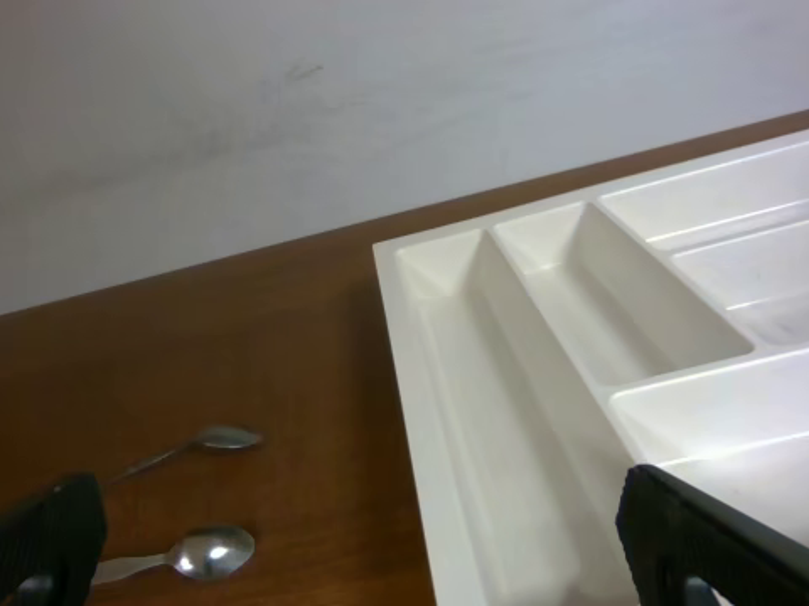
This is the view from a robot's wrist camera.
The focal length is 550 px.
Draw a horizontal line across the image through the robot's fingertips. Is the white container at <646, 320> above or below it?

Above

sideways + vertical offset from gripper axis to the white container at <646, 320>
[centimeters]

18 cm right; 9 cm down

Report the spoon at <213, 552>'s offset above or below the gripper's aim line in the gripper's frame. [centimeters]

17 cm down

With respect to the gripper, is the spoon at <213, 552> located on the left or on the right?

Left

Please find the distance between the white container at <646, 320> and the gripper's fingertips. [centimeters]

Approximately 32 cm

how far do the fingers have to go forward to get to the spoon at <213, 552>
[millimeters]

Approximately 125 mm

